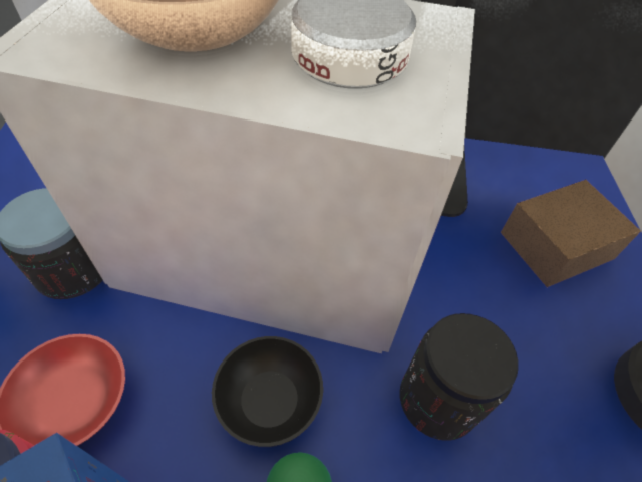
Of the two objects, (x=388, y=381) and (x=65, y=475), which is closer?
(x=65, y=475)

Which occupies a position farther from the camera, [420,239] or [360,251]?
[360,251]

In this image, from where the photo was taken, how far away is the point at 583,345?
1.695ft

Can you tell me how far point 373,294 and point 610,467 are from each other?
28.5 centimetres

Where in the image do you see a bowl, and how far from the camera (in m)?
(62, 390), 0.459 m

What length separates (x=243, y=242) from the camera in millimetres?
398

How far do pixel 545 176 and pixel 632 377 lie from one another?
0.318 metres

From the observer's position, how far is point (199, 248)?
16.65 inches

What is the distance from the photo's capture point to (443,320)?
0.397m

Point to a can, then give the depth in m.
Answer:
(352, 40), 0.288 m

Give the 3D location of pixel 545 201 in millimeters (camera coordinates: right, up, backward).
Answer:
(275, 49, -567)

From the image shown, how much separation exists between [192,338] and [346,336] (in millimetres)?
167

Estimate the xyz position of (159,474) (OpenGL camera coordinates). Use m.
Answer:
(-0.146, -0.212, -0.421)

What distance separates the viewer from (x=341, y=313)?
0.454m

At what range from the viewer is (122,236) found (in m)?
0.439

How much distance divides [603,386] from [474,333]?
20.9 centimetres

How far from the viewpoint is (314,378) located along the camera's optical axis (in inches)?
18.01

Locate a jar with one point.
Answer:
[46, 246]

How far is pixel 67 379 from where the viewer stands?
46.5 centimetres

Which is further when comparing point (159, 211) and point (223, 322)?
point (223, 322)
